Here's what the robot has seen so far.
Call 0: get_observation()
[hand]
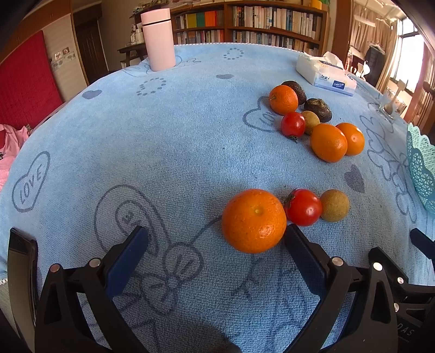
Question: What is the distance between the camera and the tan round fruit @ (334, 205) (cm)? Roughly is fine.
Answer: 10 centimeters.

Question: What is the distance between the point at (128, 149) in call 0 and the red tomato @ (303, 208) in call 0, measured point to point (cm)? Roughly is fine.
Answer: 16 centimeters.

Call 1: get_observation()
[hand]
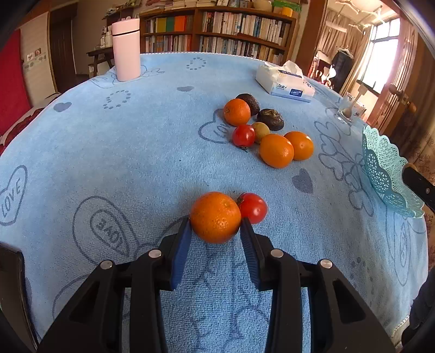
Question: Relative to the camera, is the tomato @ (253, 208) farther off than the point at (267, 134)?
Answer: No.

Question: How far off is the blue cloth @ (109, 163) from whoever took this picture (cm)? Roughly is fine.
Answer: 16 centimeters.

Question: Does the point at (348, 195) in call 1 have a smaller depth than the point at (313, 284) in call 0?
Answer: No.

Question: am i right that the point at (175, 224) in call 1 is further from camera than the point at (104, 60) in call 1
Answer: No.

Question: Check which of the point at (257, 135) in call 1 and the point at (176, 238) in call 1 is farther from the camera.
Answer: The point at (257, 135) in call 1.

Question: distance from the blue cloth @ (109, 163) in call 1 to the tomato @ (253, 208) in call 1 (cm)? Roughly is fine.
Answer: 15 centimeters.

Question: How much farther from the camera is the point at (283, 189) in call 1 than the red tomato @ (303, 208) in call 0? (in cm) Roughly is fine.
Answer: 7 centimeters.

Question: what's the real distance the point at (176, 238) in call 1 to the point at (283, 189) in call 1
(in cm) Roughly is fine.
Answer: 13 centimeters.

